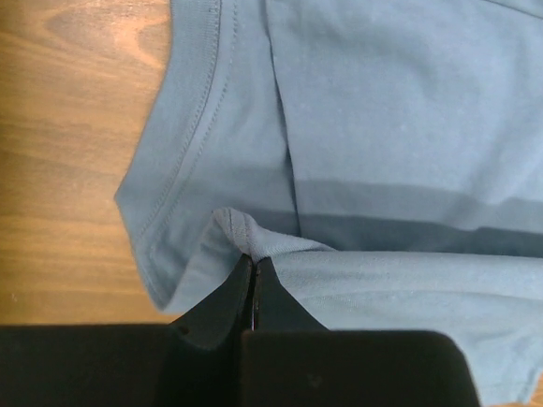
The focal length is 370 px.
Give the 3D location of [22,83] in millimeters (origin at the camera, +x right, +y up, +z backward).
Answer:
(-108, 52, -159)

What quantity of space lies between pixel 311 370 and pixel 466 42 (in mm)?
188

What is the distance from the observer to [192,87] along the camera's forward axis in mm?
168

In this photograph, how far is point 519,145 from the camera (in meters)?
0.19

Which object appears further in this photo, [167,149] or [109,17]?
[167,149]

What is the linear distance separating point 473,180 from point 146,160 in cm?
17.2

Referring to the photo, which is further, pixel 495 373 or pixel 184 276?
pixel 495 373

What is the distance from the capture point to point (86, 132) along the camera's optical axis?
169 millimetres

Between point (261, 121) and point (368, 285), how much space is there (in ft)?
0.31

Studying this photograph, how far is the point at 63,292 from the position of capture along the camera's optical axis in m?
0.20

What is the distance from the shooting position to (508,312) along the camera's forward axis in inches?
8.50

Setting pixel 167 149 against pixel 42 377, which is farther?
pixel 167 149

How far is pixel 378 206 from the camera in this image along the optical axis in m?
0.20

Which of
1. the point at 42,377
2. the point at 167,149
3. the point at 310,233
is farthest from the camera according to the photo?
the point at 310,233

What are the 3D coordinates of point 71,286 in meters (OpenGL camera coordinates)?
(-0.109, -0.045, -0.197)

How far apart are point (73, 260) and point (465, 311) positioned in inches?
8.69

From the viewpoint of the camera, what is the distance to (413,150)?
18.9cm

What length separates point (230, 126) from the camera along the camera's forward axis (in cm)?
17.7

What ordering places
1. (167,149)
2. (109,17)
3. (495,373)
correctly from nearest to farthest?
(109,17)
(167,149)
(495,373)

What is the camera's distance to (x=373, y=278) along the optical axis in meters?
0.17

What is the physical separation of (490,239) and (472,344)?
0.08 meters

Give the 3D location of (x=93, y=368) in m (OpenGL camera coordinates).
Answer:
(-0.016, -0.014, -0.031)

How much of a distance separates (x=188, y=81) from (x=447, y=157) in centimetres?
13.6
